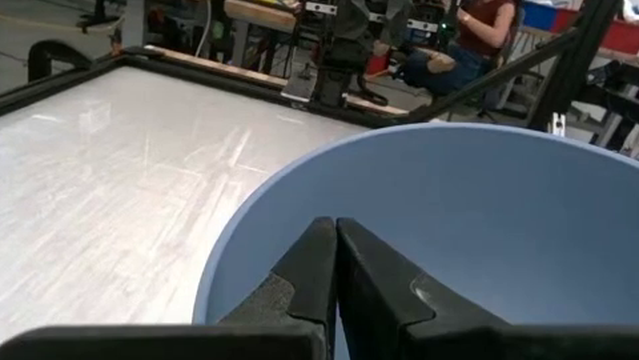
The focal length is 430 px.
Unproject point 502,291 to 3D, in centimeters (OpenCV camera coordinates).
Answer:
(5.8, 3.5, 14.0)

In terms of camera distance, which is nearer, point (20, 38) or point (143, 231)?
point (143, 231)

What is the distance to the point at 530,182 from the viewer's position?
0.13 meters

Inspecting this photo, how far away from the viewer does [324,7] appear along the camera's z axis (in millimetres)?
564

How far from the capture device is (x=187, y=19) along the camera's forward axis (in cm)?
263.0

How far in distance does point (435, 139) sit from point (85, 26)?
487.9 centimetres

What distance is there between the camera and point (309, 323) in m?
0.06

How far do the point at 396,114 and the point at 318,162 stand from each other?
73.6 cm

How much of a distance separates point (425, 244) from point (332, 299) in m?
0.07

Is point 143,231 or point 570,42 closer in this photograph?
point 143,231

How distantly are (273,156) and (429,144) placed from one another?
1.419ft

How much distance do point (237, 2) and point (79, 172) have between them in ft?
6.13

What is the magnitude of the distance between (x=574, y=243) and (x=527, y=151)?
0.03 metres

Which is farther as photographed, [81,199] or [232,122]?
[232,122]

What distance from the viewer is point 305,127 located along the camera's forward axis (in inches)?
26.45

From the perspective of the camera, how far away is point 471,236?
14.0 cm

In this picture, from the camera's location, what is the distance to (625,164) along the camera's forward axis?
0.12 m

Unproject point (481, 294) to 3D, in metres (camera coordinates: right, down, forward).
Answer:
(0.051, 0.036, 0.142)

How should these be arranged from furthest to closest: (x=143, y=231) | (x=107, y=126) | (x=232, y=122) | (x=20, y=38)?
(x=20, y=38), (x=232, y=122), (x=107, y=126), (x=143, y=231)

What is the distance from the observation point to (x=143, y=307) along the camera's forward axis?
0.29 m

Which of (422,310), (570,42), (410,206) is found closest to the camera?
(422,310)

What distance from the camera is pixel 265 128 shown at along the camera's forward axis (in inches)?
24.65

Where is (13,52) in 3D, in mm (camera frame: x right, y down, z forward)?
(-2260, -939, 2994)
